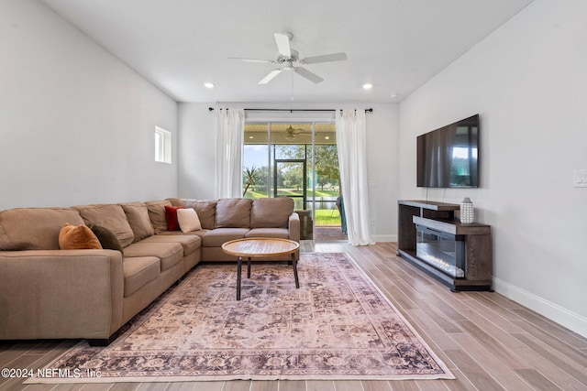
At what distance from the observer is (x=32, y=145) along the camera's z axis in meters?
2.38

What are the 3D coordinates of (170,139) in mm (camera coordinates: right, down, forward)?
(-2253, -1022, 5078)

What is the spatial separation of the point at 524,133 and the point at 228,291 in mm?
3220

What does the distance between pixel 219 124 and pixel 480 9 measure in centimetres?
414

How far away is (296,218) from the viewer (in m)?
4.11

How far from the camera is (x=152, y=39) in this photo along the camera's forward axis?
3078mm

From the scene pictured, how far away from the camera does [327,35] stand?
298 cm

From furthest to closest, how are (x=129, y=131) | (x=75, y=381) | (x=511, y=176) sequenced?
1. (x=129, y=131)
2. (x=511, y=176)
3. (x=75, y=381)

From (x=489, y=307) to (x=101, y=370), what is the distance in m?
3.02

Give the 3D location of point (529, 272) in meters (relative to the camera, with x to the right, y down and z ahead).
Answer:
(2.13, 0.69, 2.50)

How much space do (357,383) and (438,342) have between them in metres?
0.77

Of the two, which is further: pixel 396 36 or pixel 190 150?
pixel 190 150

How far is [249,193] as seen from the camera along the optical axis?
5.48 m

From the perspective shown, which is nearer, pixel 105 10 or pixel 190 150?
pixel 105 10

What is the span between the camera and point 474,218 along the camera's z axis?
3.19 meters

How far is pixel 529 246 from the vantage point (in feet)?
8.22

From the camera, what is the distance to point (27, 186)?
2350 millimetres

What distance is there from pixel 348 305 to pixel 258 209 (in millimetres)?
2365

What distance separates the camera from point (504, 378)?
1548 mm

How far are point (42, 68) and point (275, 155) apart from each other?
3.58 m

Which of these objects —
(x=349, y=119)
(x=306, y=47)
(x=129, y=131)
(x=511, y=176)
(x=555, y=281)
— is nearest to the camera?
(x=555, y=281)

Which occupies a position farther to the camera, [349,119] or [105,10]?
[349,119]

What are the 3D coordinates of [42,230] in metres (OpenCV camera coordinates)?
(-1.87, 0.26, 2.07)
